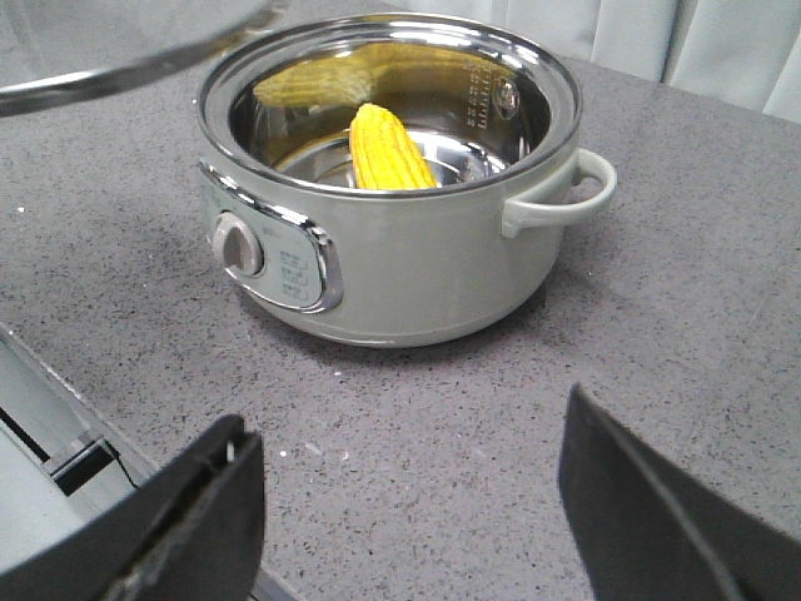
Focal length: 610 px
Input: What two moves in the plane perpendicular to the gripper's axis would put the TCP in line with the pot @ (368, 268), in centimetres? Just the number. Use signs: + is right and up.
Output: -2.0, -3.7
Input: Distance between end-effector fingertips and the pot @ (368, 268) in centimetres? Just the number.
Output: 22.0
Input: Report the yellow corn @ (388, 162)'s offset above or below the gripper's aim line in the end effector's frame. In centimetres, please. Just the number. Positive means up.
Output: 0.5
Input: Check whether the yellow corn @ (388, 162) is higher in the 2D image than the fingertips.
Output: Yep
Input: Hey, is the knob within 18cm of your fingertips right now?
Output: Nope
